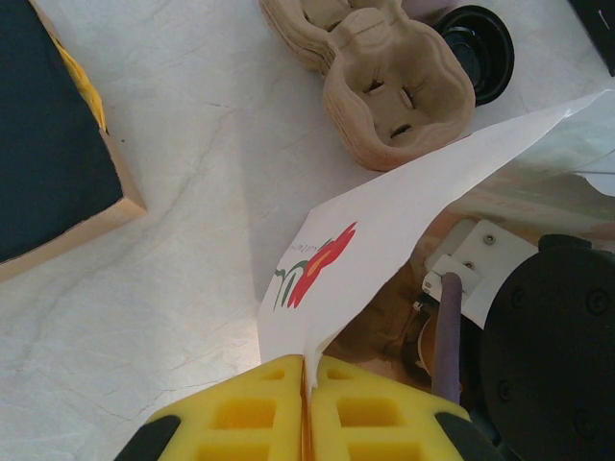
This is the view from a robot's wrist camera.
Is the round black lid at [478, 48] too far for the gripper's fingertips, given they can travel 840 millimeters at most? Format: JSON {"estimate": false}
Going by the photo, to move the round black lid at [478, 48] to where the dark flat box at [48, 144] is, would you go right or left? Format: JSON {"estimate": "left"}
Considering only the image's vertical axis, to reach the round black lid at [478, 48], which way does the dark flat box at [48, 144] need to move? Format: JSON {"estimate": "up"}
